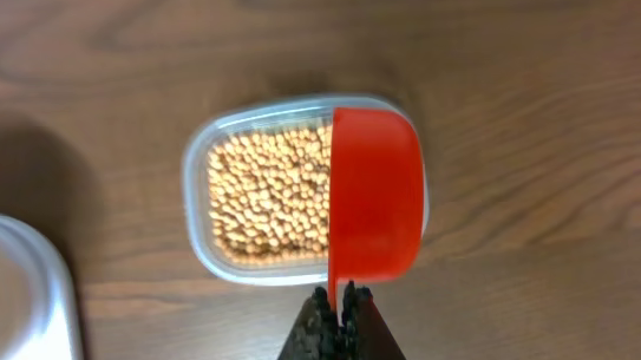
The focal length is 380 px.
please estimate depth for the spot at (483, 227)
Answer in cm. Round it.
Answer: 32 centimetres.
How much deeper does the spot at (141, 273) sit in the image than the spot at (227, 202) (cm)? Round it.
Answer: I'd say 5 centimetres.
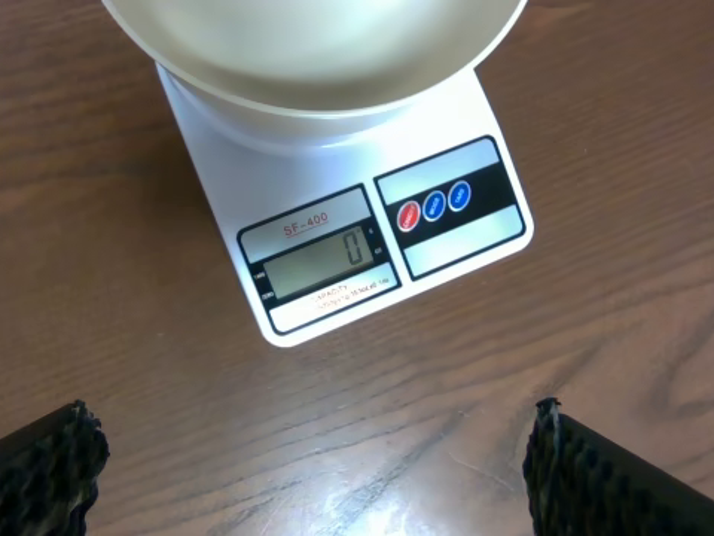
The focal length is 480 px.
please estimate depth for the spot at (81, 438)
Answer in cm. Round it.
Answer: 9 centimetres.
